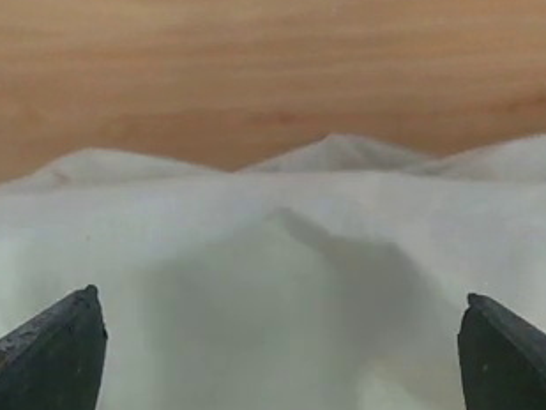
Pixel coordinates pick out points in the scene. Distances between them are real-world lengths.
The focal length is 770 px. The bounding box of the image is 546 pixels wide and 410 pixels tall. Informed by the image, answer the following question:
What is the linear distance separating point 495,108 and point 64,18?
0.24 m

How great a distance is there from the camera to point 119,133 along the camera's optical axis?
39.7 centimetres

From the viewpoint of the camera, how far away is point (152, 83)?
40.2cm

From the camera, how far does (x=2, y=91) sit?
1.288 ft

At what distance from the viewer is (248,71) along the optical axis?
0.41 m

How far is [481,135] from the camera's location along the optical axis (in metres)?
0.42

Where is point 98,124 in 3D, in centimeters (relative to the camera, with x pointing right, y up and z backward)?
(-9.0, 4.1, -39.6)

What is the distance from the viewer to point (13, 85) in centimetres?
39.3

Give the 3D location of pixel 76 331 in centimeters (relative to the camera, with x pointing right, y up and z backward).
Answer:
(-3.3, -2.2, -13.1)

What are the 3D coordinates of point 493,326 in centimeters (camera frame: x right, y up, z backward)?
(3.8, -2.1, -12.9)

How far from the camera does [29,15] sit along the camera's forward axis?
39.9 cm

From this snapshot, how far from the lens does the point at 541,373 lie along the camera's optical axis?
0.10 m

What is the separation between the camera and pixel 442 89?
0.42 m

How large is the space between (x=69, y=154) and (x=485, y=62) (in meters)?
0.23
